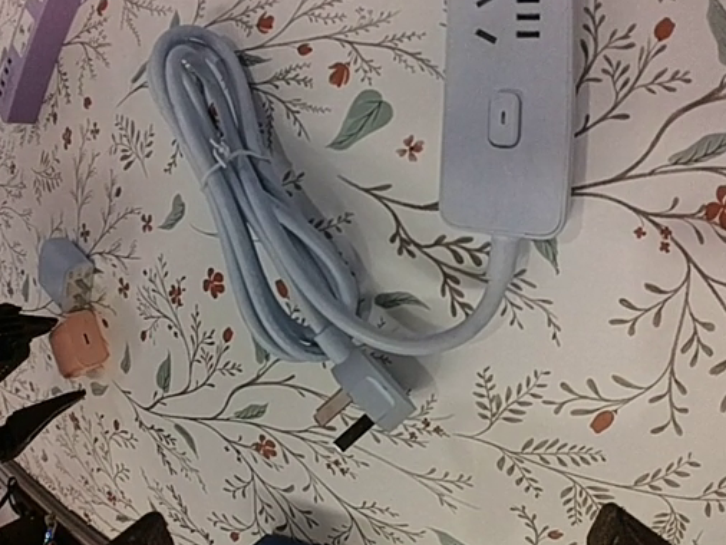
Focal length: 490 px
**Question:** Tell me the depth offset from pixel (507, 19) to pixel (141, 66).
(A) 13 cm
(B) 8 cm
(C) 20 cm
(D) 30 cm
**Answer:** A

**Question:** Pixel (644, 79) — depth?
(A) 5 cm
(B) 15 cm
(C) 9 cm
(D) 24 cm
**Answer:** B

**Question:** Depth order question: does pixel (456, 88) come after pixel (99, 463) going away from the camera?
(A) Yes
(B) No
**Answer:** B

**Question:** Guess how far pixel (224, 332) is from the lens.
(A) 56 cm
(B) 26 cm
(C) 12 cm
(D) 121 cm
**Answer:** B

